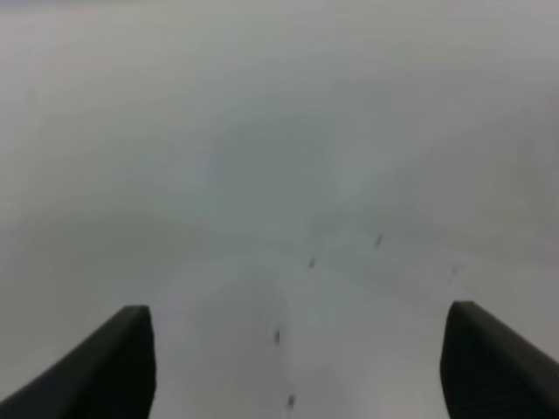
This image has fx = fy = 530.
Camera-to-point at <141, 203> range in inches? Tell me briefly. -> 7.5 inches, roughly.
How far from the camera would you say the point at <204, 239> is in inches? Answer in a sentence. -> That's 7.2 inches.
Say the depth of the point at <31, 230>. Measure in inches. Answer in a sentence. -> Its depth is about 7.6 inches.
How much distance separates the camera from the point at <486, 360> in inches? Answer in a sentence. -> It's 3.7 inches away.
